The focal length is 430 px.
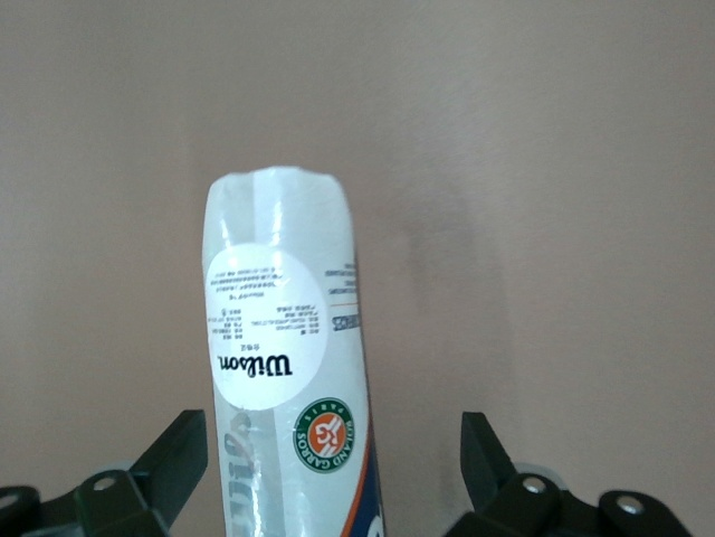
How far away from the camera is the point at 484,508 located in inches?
3.54

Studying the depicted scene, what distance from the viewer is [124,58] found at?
0.275 metres

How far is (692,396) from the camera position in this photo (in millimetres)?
217

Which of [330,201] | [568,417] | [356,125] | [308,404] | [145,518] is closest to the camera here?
[145,518]

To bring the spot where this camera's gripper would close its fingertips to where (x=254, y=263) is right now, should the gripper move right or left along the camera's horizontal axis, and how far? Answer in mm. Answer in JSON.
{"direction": "left", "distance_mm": 36}

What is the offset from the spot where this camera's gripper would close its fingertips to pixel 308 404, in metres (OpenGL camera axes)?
(-0.012, 0.007, -0.018)

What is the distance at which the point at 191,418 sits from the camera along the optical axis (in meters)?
0.140

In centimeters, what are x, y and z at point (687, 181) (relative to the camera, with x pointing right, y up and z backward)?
(16.9, 4.7, -22.2)

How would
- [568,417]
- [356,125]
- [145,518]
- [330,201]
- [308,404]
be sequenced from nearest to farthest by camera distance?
[145,518] → [308,404] → [330,201] → [568,417] → [356,125]

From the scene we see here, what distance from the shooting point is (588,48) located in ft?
0.762

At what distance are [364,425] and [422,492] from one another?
71mm

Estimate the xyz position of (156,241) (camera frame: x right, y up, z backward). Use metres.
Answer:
(-0.126, 0.020, -0.266)

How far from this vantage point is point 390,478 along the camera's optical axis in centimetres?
23.8

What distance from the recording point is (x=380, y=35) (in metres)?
0.250

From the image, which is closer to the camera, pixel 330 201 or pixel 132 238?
pixel 330 201

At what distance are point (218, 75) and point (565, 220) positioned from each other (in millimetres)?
221

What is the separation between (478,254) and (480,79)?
98mm

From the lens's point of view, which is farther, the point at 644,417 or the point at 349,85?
the point at 349,85

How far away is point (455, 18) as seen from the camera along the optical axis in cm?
24.4

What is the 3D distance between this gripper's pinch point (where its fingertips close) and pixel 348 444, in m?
0.026

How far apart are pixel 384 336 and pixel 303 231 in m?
0.084

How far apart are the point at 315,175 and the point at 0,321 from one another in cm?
24.1

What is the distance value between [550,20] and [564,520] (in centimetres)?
24.6

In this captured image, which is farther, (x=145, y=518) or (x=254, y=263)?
(x=254, y=263)

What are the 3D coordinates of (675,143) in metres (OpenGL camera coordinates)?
(0.164, 0.067, -0.223)

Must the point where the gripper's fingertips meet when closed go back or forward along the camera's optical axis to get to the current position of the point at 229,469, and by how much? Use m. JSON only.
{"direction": "forward", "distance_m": 0.022}

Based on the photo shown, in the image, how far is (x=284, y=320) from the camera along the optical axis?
18.4cm
